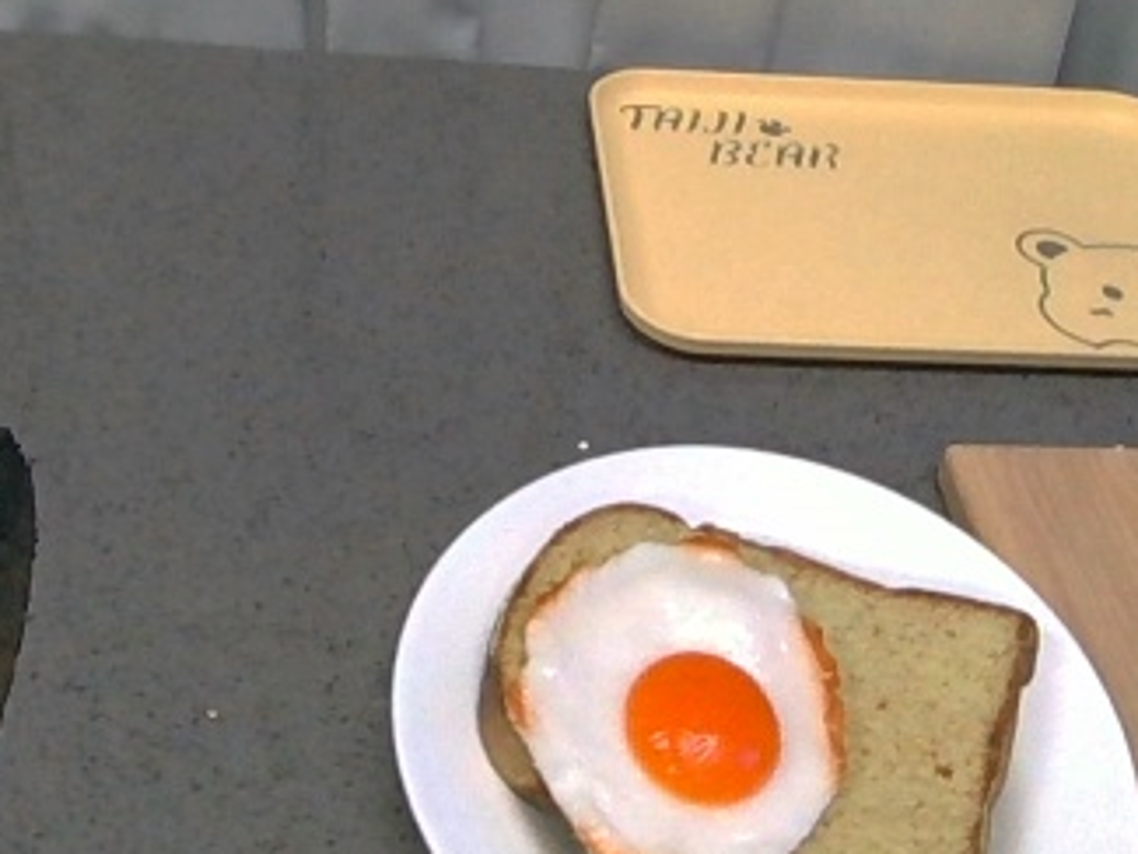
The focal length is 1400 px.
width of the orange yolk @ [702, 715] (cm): 3.9
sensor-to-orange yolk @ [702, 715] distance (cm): 34.6
